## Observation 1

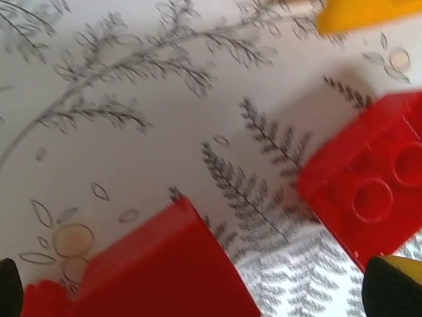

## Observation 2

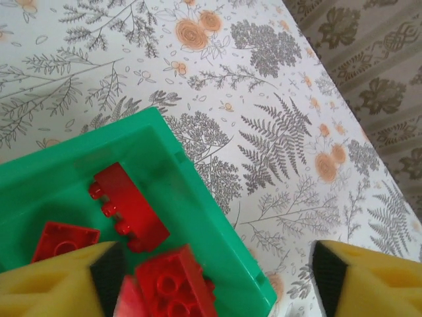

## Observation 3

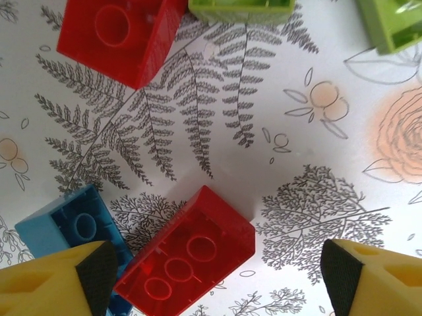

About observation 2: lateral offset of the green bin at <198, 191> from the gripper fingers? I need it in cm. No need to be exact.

left: 1 centimeter

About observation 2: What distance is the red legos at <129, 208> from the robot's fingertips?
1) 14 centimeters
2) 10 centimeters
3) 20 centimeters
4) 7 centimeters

2)

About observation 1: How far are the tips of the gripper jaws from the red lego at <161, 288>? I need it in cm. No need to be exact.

1 centimeter

